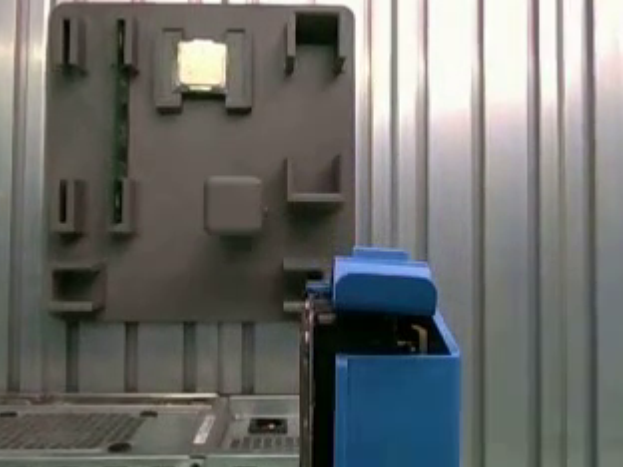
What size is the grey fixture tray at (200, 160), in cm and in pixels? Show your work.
Actual span: about 21.4 cm
Edges: (198, 4), (198, 320)
Span in pixels = 320 - 4 = 316 px
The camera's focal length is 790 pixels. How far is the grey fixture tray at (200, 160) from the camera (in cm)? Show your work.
Distance from the camera = focal length * actual span / span in pixels = 790 * 21.4 / 316 = 53.5 cm
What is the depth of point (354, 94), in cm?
54.3
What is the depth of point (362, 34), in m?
0.553
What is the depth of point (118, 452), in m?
0.375
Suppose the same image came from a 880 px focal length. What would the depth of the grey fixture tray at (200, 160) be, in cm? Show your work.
Distance from the camera = focal length * actual span / span in pixels = 880 * 21.4 / 316 = 59.6 cm
